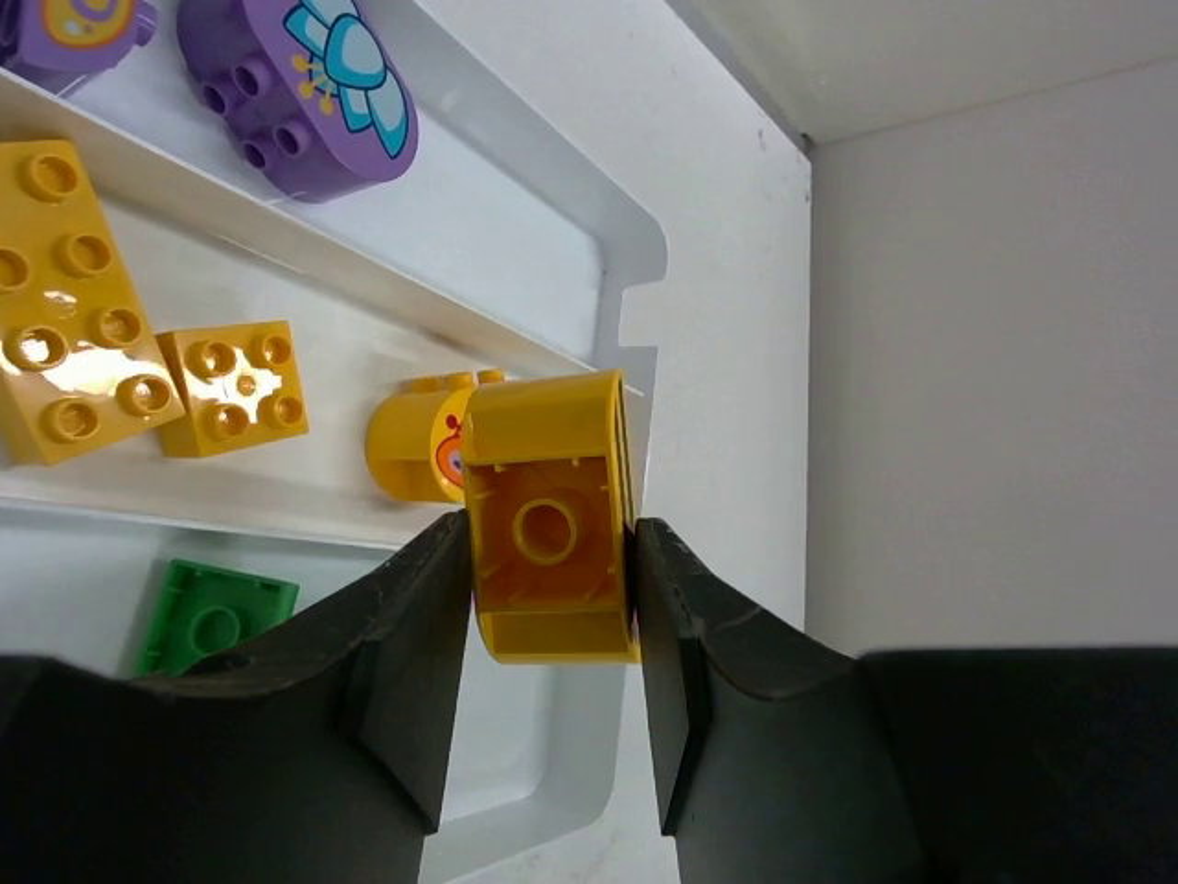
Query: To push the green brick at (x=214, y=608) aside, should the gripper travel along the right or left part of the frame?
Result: left
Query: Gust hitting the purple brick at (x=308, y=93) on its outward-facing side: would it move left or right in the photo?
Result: right
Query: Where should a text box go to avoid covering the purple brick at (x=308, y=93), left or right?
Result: right
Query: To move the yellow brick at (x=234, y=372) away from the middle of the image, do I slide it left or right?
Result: left
